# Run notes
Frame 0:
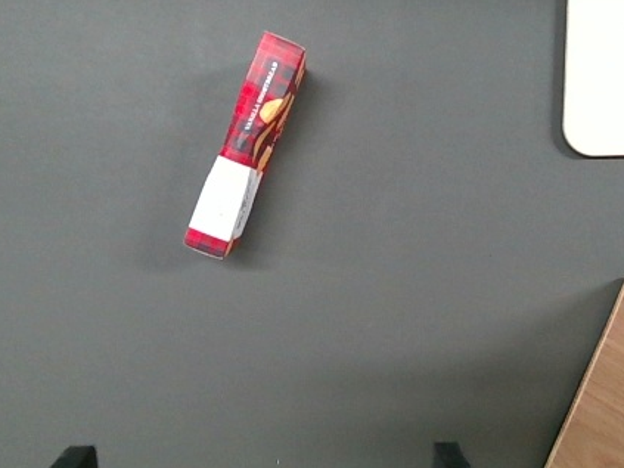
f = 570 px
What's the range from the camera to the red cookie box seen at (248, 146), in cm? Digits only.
52.7
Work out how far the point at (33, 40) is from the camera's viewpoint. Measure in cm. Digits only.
61.2
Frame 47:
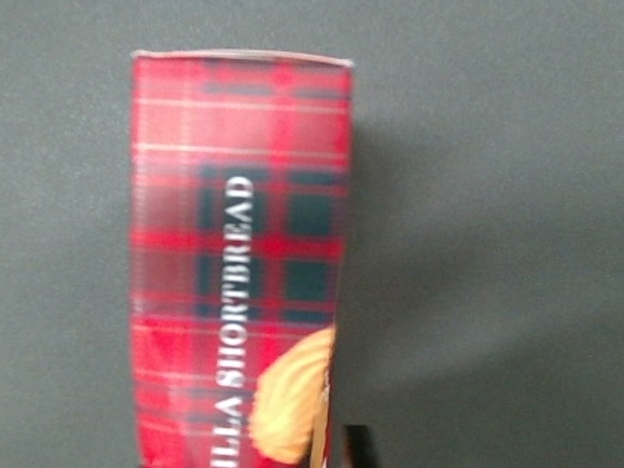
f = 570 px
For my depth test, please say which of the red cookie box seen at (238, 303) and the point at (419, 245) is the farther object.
point at (419, 245)
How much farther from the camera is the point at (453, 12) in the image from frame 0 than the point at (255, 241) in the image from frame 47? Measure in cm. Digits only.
51.8
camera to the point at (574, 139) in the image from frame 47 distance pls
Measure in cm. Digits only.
19.6
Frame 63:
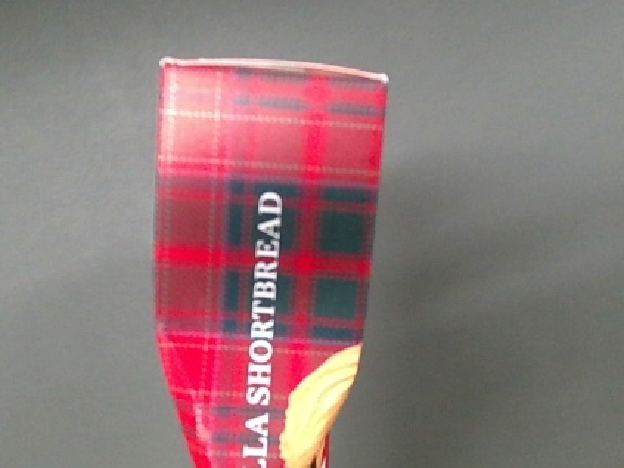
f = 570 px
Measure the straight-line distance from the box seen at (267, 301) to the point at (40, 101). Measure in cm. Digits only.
32.0
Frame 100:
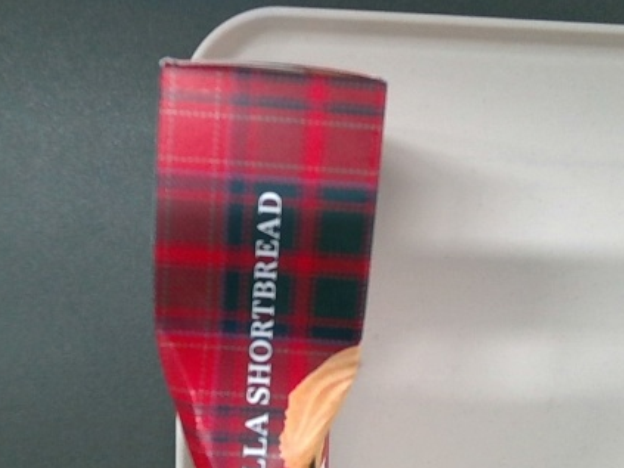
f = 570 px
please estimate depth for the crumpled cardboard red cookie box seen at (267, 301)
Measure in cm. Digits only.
11.0
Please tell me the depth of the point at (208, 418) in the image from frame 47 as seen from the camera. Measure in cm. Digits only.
10.6
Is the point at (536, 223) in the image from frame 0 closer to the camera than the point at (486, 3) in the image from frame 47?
No
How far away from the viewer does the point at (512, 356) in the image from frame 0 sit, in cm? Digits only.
64.8
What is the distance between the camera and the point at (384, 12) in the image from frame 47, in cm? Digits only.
19.4
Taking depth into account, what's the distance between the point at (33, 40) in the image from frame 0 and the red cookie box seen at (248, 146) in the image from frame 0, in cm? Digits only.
28.3
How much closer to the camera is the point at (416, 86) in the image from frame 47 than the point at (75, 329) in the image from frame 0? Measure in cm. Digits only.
44.1
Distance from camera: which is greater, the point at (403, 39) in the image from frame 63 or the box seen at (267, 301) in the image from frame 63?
point at (403, 39) in the image from frame 63
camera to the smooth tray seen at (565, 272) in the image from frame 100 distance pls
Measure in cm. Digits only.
22.3
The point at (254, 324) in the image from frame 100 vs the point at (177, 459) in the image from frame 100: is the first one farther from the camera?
No
